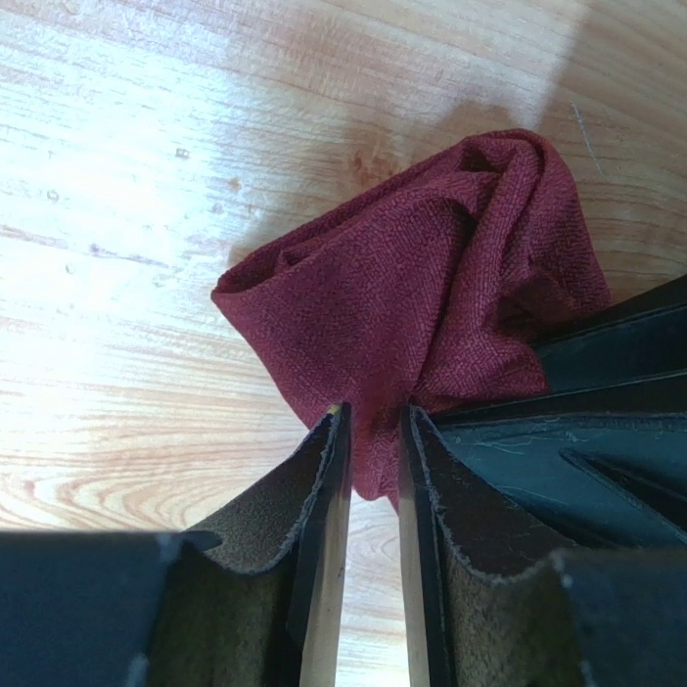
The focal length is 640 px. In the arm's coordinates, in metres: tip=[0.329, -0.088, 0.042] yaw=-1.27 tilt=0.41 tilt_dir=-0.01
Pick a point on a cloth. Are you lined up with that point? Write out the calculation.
Cloth: at (389, 303)
Spot straight below the gripper: (375, 418)
Gap right in the picture: about 0.004 m
Gap up in the picture: about 0.027 m
Picture right, in the arm's axes = (cos(yaw), sin(yaw)) = (cos(-1.27), sin(-1.27)) = (0.296, -0.955)
Picture up, in the arm's axes = (-sin(yaw), cos(yaw)) = (0.955, 0.296)
Move = gap right * picture right + gap up * picture up = 0.004 * (0.296, -0.955) + 0.027 * (0.955, 0.296) = (0.027, 0.004) m
Target = tip + move = (0.329, -0.088) + (0.027, 0.004) = (0.356, -0.084) m
Length of the move = sqrt(0.027^2 + 0.004^2) = 0.027 m
Lined up (within 0.02 m)? 0.027 >= 0.02, so no
